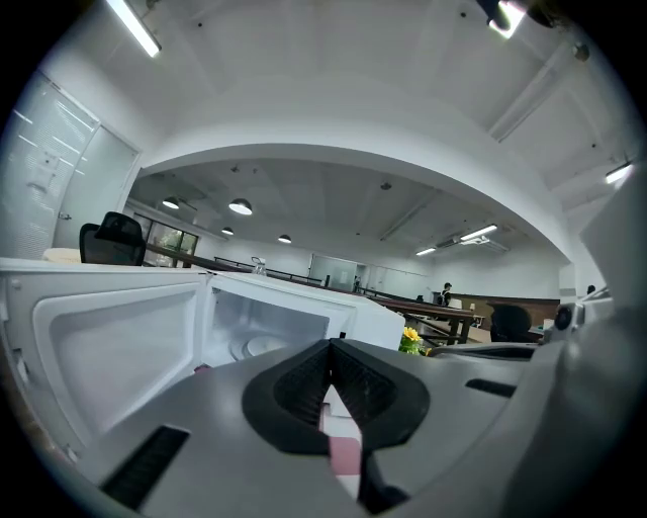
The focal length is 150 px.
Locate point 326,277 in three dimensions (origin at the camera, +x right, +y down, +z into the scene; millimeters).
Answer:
(34, 584, 5475)

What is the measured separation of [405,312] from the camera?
0.849 metres

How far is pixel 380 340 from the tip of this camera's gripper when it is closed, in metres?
0.193

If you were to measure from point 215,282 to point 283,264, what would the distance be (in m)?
5.099

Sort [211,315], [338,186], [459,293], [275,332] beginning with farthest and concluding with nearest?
[459,293] > [338,186] > [275,332] > [211,315]

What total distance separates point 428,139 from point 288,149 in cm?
139.0

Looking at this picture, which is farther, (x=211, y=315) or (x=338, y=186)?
(x=338, y=186)

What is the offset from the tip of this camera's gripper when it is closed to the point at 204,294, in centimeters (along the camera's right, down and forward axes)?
(-27.6, 2.1, 17.5)

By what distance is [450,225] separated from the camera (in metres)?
3.452

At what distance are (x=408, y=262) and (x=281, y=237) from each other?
4.485 m

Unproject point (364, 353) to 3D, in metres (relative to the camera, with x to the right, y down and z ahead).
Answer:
(0.023, 0.055, 0.081)

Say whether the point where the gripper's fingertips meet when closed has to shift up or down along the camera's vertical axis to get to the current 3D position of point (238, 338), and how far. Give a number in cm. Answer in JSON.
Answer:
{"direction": "down", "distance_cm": 18.7}

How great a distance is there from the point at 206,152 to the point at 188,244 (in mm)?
4563

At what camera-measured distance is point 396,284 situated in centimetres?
502.2

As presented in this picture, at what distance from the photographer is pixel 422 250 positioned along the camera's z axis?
479.6cm

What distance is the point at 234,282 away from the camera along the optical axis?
0.990 ft

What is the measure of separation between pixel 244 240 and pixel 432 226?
623.2 cm

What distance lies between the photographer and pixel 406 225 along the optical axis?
4.054 metres

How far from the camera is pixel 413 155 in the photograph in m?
1.092

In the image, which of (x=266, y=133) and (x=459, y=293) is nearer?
(x=266, y=133)

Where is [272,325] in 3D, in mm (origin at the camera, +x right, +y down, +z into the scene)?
(-200, 242, 538)

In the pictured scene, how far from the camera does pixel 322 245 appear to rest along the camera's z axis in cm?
509.2

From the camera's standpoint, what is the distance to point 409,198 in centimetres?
303.9

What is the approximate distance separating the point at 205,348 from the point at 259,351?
5.49 inches

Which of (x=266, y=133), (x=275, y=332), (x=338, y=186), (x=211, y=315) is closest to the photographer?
(x=211, y=315)

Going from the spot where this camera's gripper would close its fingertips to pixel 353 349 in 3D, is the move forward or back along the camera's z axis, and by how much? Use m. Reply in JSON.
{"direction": "back", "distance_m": 0.019}

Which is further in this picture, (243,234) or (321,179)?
(243,234)
